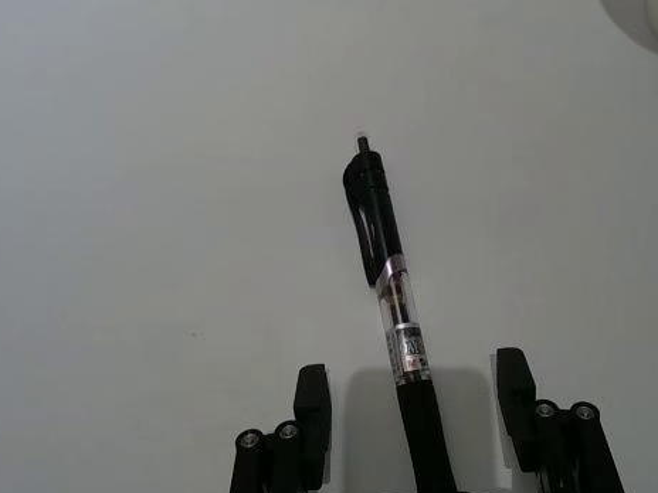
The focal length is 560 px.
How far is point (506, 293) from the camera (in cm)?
18.6
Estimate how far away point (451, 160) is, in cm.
20.7
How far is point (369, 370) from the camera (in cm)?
17.8
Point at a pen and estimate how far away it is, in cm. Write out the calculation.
Pixel: (363, 176)
Opposite edges: (381, 319), (414, 311)
Apparent span = √((414 - 381)² + (319 - 311)²) = 34 px
True span ≈ 1.1 cm
Depth = focal length × true span / apparent span = 560 × 1.1 / 34 = 18.1 cm
